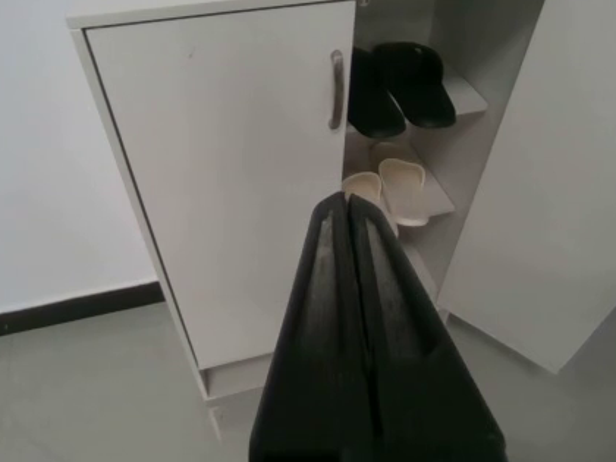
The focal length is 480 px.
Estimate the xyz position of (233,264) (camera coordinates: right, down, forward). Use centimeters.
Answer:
(-10.6, 4.8, 68.6)

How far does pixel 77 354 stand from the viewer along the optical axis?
1.053 meters

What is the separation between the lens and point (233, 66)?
0.471 meters

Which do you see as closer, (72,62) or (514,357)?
(72,62)

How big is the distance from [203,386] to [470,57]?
2.451 feet

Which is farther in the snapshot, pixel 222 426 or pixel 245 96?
pixel 222 426

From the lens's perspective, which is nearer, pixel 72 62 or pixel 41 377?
pixel 72 62

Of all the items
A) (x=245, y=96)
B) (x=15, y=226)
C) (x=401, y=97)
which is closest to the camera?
(x=245, y=96)

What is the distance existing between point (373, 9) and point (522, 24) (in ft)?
0.858

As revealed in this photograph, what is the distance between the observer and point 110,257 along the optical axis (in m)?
1.006

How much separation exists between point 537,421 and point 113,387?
890 millimetres

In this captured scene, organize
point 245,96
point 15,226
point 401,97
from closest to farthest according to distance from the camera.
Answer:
point 245,96 → point 401,97 → point 15,226

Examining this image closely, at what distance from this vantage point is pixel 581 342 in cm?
79.1

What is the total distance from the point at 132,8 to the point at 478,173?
559mm

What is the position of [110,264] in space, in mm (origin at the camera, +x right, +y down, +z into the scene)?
(-419, 71, 1020)

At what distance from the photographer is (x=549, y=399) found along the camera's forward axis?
103.5 cm

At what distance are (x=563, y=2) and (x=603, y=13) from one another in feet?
0.140

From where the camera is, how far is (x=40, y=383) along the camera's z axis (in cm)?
101.2

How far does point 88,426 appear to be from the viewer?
960 mm

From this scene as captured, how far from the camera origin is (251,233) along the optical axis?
2.136ft

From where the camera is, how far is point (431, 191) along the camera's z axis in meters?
0.895

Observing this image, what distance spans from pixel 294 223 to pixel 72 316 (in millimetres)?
696

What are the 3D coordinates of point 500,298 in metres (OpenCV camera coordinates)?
(0.341, 0.119, 0.855)
